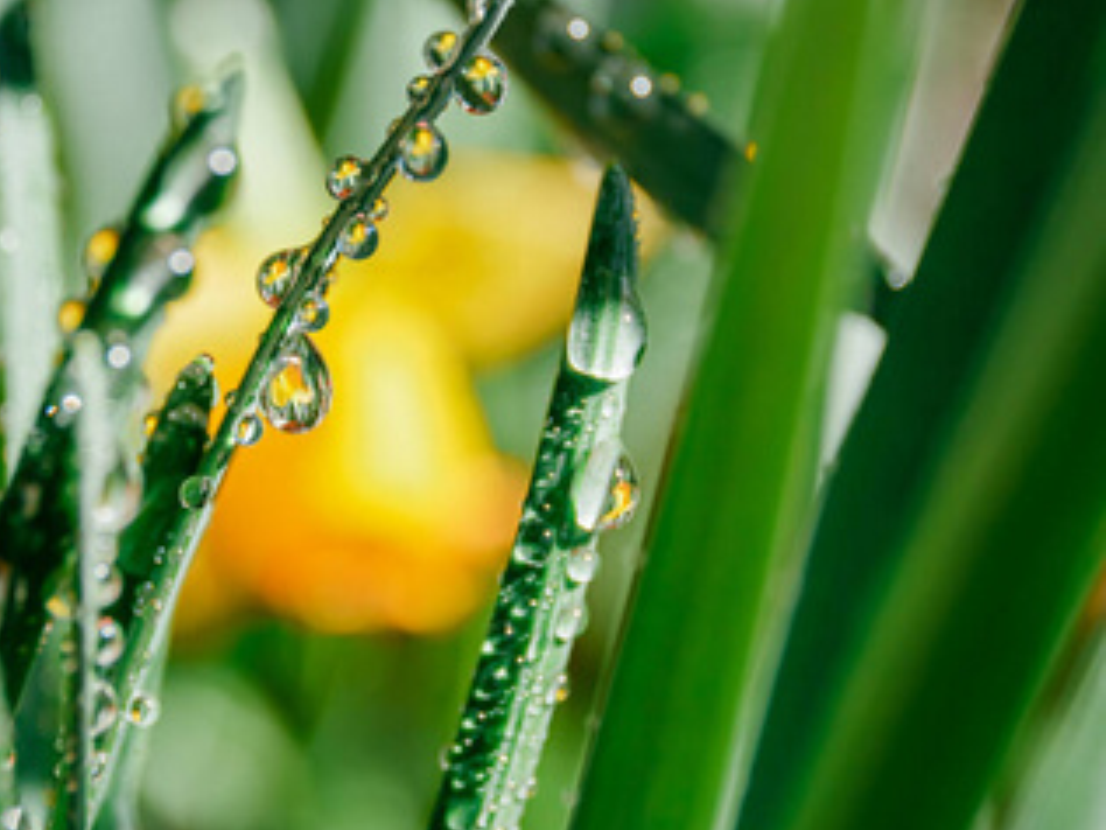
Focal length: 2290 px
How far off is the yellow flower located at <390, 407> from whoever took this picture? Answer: about 18.9 cm
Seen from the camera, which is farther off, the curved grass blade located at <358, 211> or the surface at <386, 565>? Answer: the surface at <386, 565>
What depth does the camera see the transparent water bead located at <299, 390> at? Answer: about 11.4 cm
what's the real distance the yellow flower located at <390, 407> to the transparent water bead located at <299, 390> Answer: about 7.6 cm
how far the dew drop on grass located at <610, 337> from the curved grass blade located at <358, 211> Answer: about 1.2 cm
